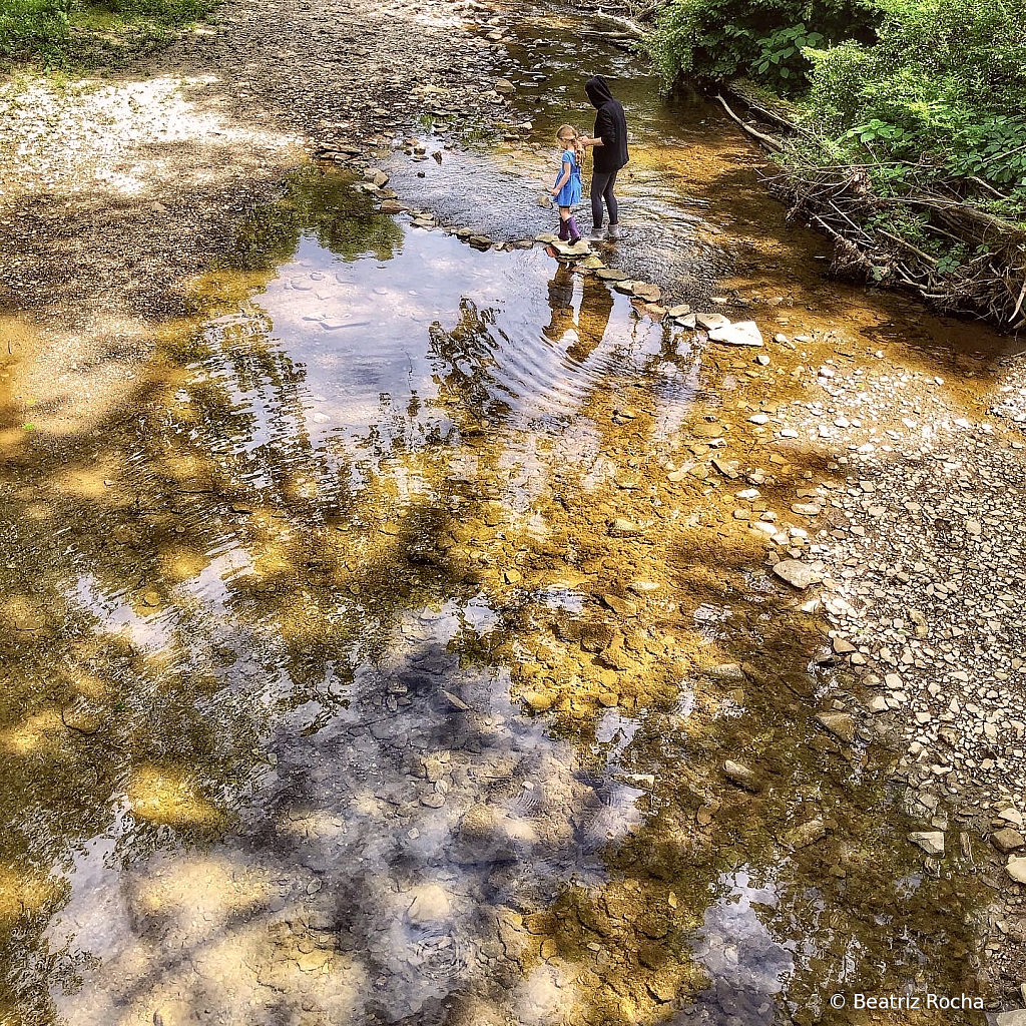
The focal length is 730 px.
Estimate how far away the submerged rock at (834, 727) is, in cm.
419.5
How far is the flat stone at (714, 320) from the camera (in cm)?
767.2
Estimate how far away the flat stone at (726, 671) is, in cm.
447.3
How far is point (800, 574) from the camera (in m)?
5.055
